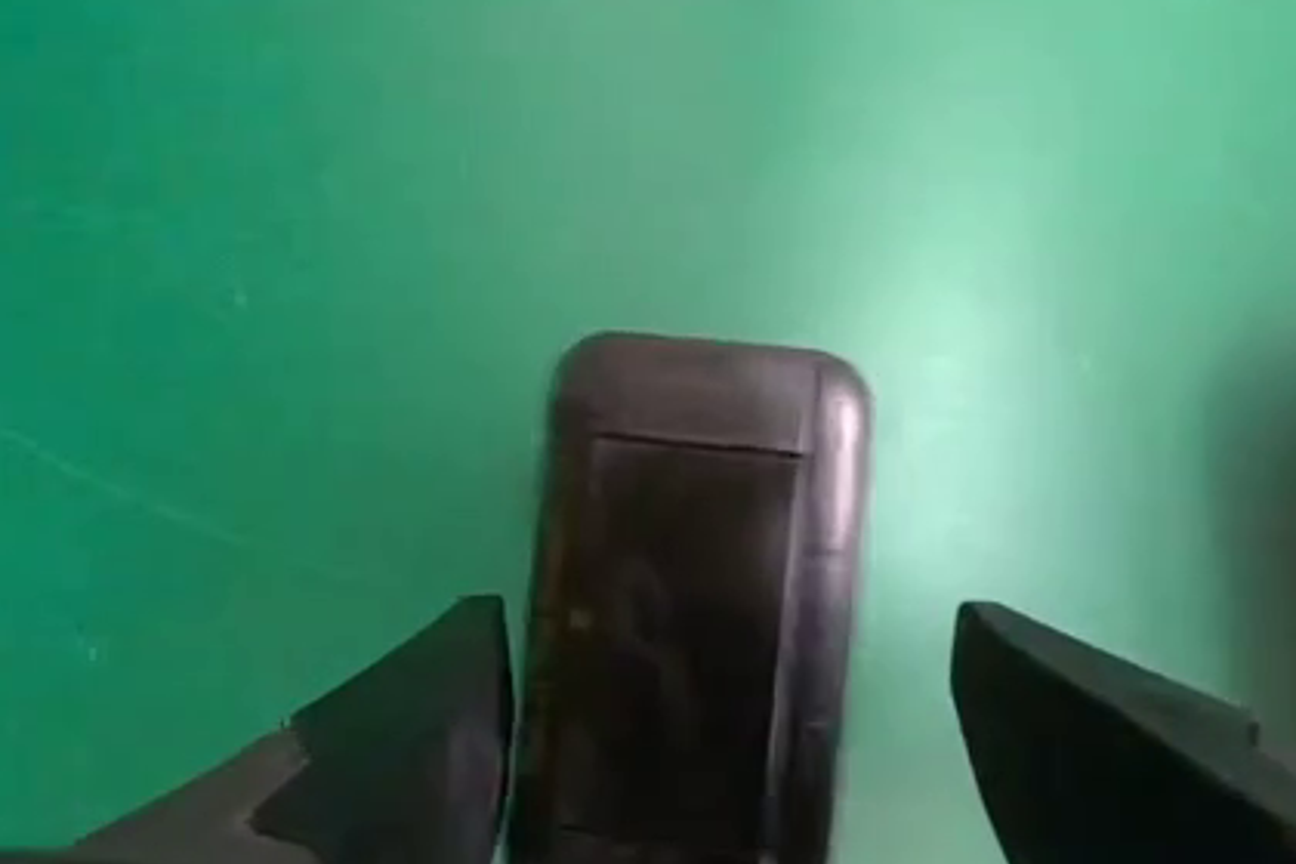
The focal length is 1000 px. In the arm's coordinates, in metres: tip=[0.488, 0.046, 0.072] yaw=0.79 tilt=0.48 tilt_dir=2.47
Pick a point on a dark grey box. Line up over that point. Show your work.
Dark grey box: pixel (689, 634)
Going straight down, the gripper lands at: (737, 637)
Gap right in the image: about -0.006 m
Gap up in the image: about 0.001 m
Image right, in the arm's axes = (cos(yaw), sin(yaw)) = (cos(0.79), sin(0.79)) = (0.704, 0.710)
Image up, in the arm's axes = (-sin(yaw), cos(yaw)) = (-0.710, 0.704)
Move = gap right * image right + gap up * image up = -0.006 * (0.704, 0.710) + 0.001 * (-0.710, 0.704) = (-0.005, -0.004) m
New position = tip + move = (0.488, 0.046) + (-0.005, -0.004) = (0.483, 0.042) m
Length of the move = sqrt((-0.005)^2 + (-0.004)^2) = 0.006 m
Lined up before moving (within 0.02 m)? 0.006 < 0.02, so yes
